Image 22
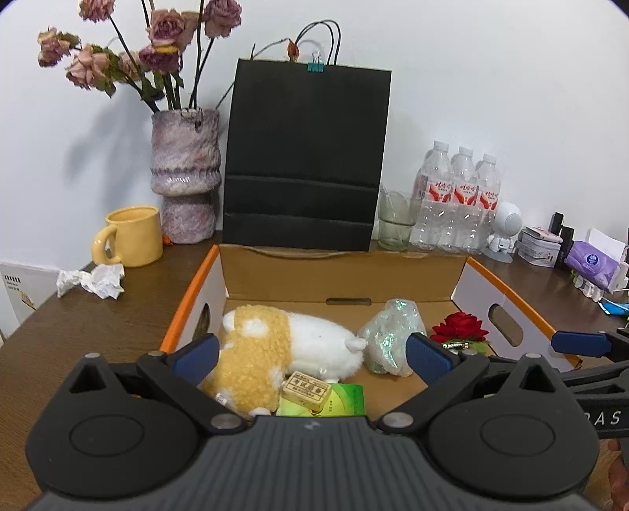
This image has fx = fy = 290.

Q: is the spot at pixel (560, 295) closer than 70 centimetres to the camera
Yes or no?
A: yes
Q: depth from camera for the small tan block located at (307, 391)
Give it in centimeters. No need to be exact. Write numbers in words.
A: twenty centimetres
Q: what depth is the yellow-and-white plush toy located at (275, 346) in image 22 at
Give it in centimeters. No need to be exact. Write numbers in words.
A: twenty-one centimetres
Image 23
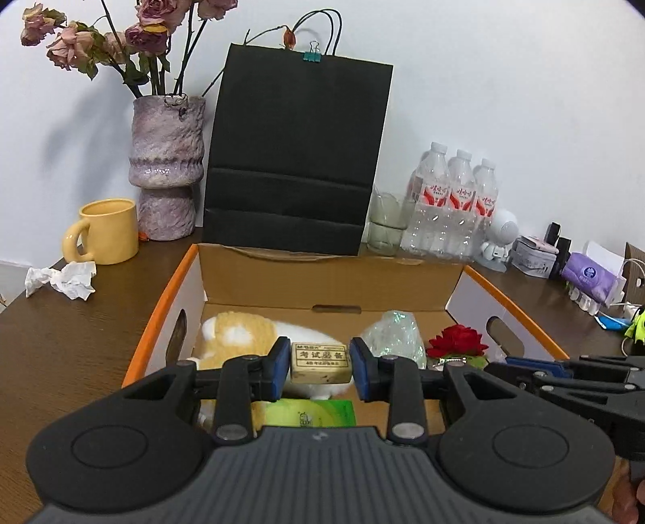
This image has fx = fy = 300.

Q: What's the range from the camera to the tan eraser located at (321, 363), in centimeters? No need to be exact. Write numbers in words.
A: thirteen centimetres
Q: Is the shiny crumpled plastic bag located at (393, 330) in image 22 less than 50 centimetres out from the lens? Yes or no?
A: yes
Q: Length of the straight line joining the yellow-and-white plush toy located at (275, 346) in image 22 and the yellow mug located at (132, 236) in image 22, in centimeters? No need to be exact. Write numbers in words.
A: thirty-two centimetres
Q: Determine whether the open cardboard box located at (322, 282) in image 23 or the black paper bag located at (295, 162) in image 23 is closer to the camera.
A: the open cardboard box
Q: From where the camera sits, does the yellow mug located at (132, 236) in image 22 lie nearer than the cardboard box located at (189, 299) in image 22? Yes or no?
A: no
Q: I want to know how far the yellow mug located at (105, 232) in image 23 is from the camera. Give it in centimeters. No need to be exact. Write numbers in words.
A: thirty-four centimetres
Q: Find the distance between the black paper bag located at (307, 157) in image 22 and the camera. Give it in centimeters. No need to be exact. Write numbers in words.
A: forty-five centimetres
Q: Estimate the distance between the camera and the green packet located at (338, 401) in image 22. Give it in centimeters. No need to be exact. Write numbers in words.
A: twenty centimetres
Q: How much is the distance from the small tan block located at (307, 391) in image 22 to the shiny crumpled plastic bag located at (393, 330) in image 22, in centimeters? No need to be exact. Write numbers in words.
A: nine centimetres
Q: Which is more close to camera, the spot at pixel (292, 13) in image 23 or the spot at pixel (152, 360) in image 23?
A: the spot at pixel (152, 360) in image 23
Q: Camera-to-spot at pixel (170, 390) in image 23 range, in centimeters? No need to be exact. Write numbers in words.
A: seven centimetres
